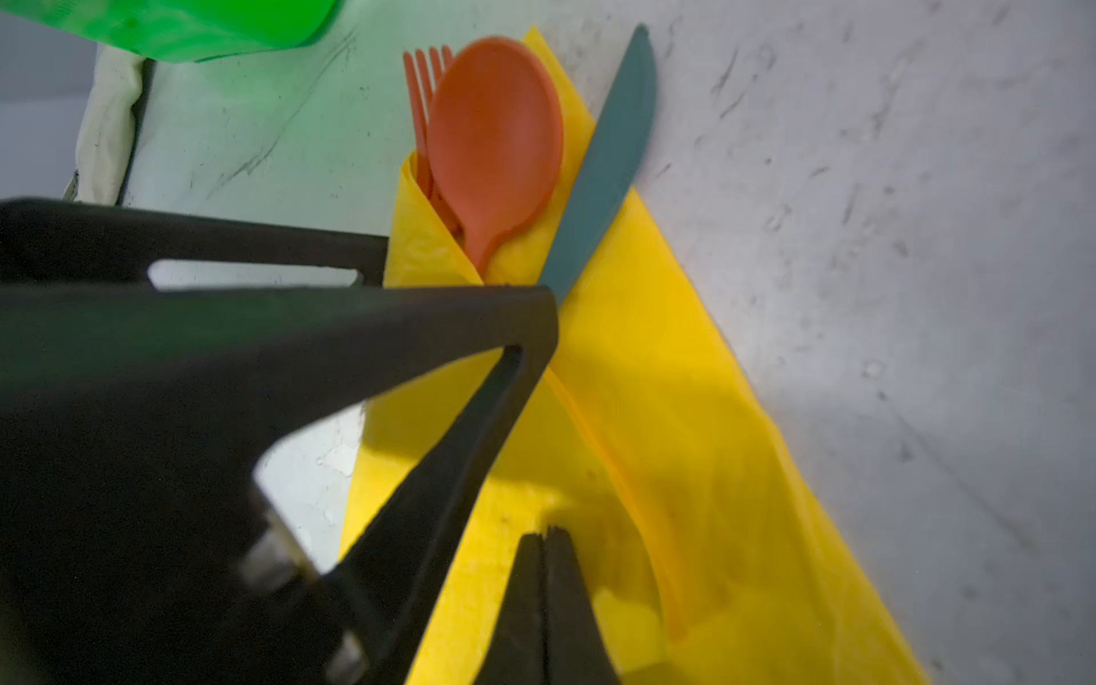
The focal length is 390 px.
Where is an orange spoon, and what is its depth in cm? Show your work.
Position in the image: (496, 120)
Edges: (459, 52), (532, 221)
Size in pixels = √((532 - 459)² + (221 - 52)²) = 184 px
Actual size ≈ 4.4 cm
Distance = focal length · actual size / size in pixels = 390 · 4.4 / 184 = 9.3 cm
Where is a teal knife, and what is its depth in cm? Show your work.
Position in the image: (614, 153)
Edges: (583, 159), (634, 178)
Size in pixels = √((634 - 583)² + (178 - 159)²) = 54 px
Actual size ≈ 1.3 cm
Distance = focal length · actual size / size in pixels = 390 · 1.3 / 54 = 9.4 cm
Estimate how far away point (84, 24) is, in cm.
18.1
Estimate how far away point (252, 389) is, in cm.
3.4
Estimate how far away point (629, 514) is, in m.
0.09
